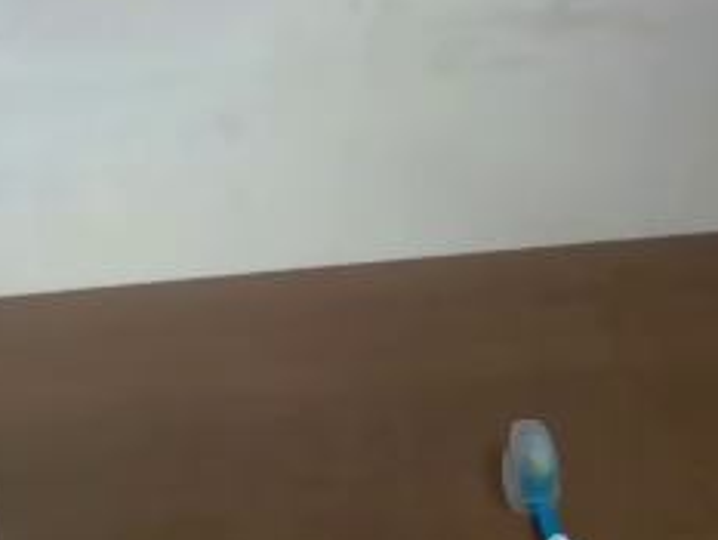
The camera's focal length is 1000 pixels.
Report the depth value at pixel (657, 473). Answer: 16.1 inches.
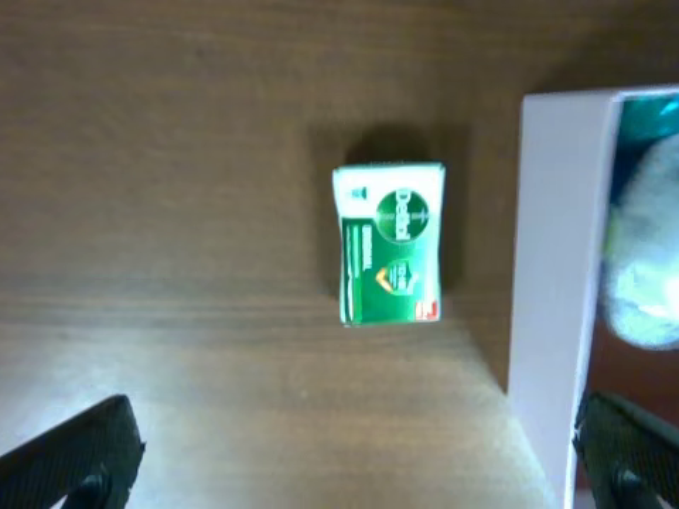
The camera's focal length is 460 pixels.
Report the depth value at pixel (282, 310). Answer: 11.2 inches.
